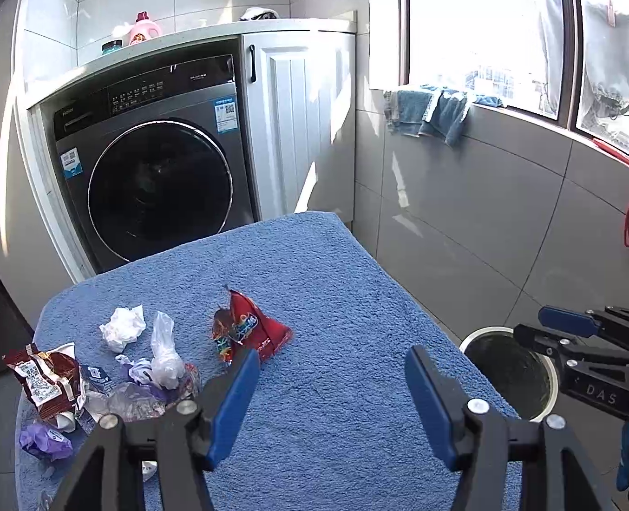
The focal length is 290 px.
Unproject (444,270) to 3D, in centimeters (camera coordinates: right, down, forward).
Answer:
(40.2, 4.3, 81.7)

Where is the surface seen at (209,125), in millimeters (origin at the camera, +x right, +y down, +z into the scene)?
(-316, -391, 749)

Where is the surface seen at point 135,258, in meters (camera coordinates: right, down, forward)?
(-0.604, 0.001, 0.826)

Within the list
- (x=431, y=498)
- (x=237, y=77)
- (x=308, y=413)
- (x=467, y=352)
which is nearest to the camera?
(x=431, y=498)

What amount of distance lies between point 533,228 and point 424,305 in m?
0.533

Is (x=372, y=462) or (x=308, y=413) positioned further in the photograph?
(x=308, y=413)

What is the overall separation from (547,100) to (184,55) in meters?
0.996

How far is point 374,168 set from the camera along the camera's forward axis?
99.4cm

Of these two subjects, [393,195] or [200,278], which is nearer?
[200,278]

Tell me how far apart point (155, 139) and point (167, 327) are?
0.643 m

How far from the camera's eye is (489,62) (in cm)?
56.1

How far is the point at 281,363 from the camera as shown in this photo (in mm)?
275

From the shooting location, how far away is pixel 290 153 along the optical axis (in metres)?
0.956

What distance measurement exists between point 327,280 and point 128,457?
33.2 cm

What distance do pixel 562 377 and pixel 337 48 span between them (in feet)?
3.469

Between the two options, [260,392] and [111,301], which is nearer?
[260,392]

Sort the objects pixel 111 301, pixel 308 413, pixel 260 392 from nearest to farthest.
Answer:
1. pixel 308 413
2. pixel 260 392
3. pixel 111 301

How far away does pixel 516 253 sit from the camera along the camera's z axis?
56.1cm

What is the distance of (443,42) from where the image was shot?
665mm

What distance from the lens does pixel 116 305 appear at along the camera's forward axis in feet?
1.162

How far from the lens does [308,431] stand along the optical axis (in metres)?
0.214

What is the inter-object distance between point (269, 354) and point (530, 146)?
624 millimetres

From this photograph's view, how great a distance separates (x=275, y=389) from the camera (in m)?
0.251
